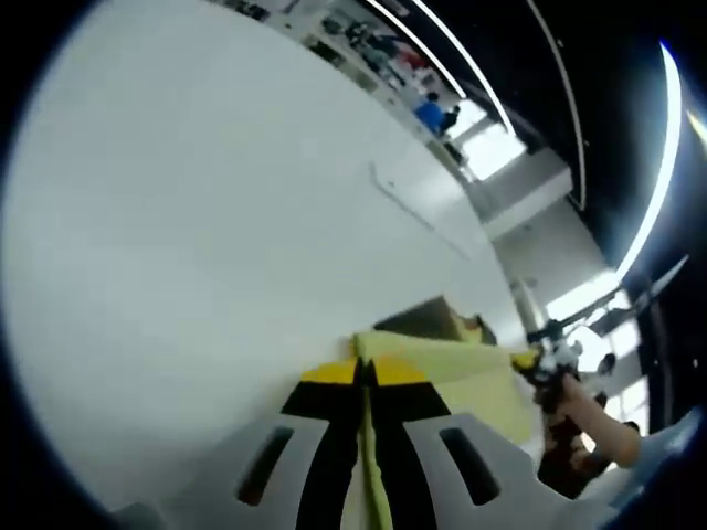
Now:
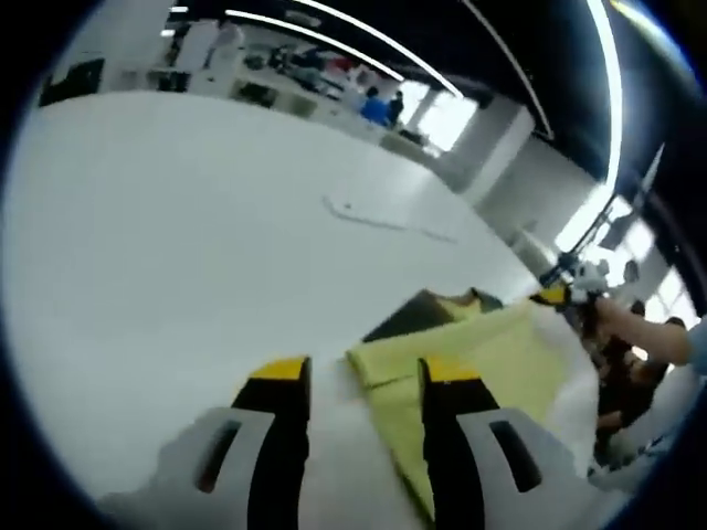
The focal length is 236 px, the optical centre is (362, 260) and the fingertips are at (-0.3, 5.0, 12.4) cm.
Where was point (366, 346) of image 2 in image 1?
[375, 334]
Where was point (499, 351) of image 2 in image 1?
[483, 387]
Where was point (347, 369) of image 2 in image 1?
[350, 353]
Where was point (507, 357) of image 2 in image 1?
[487, 395]
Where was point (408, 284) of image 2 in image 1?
[425, 285]
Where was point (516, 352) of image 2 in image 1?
[493, 394]
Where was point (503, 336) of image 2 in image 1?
[488, 374]
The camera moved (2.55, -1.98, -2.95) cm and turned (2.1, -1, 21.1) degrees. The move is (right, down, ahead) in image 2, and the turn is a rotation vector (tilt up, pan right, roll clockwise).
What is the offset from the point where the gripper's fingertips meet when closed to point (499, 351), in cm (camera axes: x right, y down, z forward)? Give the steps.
In image 1: (483, 387)
Lens distortion: too large to triangulate
Depth by eye ≈ 23.7 cm
Right of the camera ≈ 16.8 cm
Down from the camera ≈ 11.2 cm
From the fingertips = (right, down, depth) - fingertips = (16.8, 11.2, 23.7) - (-0.3, 5.0, 12.4) = (17.1, 6.2, 11.3) cm
Would the fingertips close on that exact spot? no
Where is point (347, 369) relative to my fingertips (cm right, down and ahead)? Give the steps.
In image 1: (350, 353)
Lens distortion: small
Corrected for the turn = (350, 353) rotated by (-2.1, 1, -21.1) degrees = (390, 360)
Shift in x = 390 - 347 = 43 px
Pixels from centre = 390 - 362 = 28 px
Depth = (focal length * move right - pixels from centre * move ahead) / shift = (236 * 2.55 - 28 * (-2.95)) / 43 = (601.8 - (-82.6)) / 43 = 684.4 / 43 = 15.9 cm
Right of the camera ≈ -1.1 cm
Down from the camera ≈ 8.0 cm
From the fingertips = (right, down, depth) - fingertips = (-1.1, 8.0, 15.9) - (-0.3, 5.0, 12.4) = (-0.8, 3.0, 3.5) cm
Would the fingertips close on that exact spot? no
